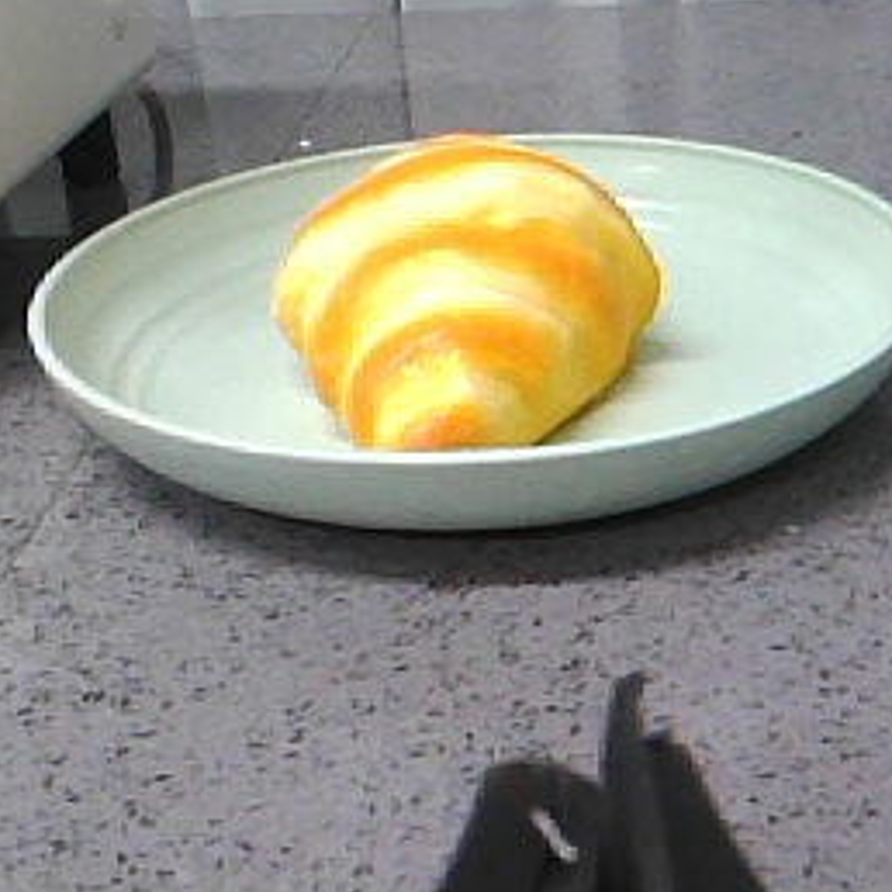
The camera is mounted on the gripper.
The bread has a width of 0.077m.
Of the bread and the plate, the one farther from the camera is the plate.
